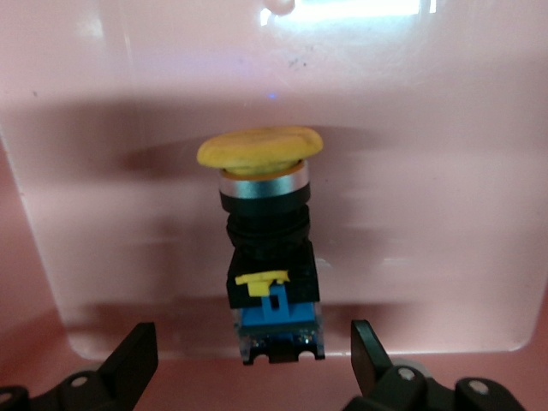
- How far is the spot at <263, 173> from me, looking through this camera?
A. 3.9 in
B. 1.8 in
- A. 3.9 in
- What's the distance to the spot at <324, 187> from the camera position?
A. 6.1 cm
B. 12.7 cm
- B. 12.7 cm
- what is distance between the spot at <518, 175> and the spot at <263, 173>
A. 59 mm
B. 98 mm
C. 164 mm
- B. 98 mm
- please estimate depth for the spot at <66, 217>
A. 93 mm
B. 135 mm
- B. 135 mm
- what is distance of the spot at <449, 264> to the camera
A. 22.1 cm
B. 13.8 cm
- B. 13.8 cm
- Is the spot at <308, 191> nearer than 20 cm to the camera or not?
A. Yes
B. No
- A. Yes
